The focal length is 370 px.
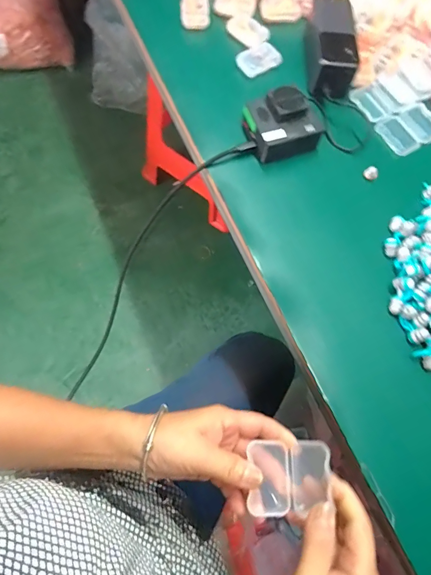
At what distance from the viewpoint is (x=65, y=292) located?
1.152 m

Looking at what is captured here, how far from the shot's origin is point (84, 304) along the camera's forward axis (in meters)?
1.137

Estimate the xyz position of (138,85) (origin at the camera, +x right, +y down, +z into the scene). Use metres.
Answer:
(-0.277, -0.733, 1.356)

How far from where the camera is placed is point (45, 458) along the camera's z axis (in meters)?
0.326

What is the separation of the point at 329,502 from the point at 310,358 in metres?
0.129

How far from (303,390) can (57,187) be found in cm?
104.1

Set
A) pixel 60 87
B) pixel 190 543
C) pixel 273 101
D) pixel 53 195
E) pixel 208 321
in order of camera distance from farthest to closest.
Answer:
pixel 60 87
pixel 53 195
pixel 208 321
pixel 273 101
pixel 190 543

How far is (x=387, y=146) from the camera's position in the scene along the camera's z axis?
1.557 feet

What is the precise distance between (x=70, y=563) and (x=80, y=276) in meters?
0.999

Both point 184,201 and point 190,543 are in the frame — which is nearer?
point 190,543

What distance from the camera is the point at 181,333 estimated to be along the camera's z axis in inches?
43.92

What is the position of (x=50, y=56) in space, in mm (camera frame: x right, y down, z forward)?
(-605, -847, 1373)

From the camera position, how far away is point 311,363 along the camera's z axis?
36.9 cm

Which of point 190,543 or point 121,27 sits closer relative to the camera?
point 190,543

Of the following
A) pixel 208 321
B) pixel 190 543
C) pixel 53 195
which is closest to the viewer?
pixel 190 543

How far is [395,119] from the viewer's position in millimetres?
488

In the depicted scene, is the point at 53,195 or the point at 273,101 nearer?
the point at 273,101

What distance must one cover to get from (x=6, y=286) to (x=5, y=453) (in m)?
0.970

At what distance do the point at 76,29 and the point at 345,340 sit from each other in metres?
1.577

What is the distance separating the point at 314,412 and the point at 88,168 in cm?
108.1

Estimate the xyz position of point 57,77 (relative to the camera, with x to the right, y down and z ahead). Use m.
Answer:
(-0.599, -0.796, 1.420)

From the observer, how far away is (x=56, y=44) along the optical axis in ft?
4.386

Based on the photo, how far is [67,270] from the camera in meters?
1.172
